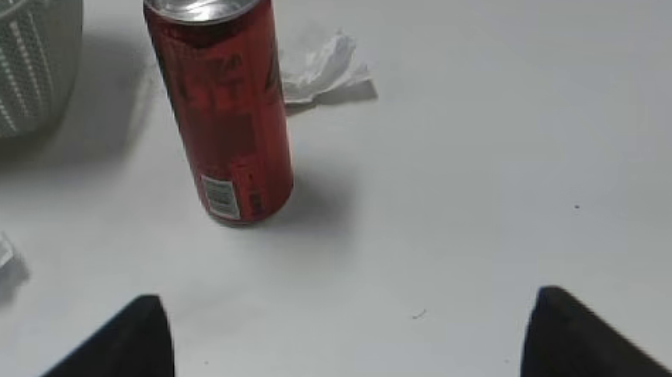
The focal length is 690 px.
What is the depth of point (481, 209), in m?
0.401
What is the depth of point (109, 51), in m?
0.490
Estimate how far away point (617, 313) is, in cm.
35.9
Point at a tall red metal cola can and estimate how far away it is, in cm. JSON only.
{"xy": [217, 85], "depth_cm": 31.3}
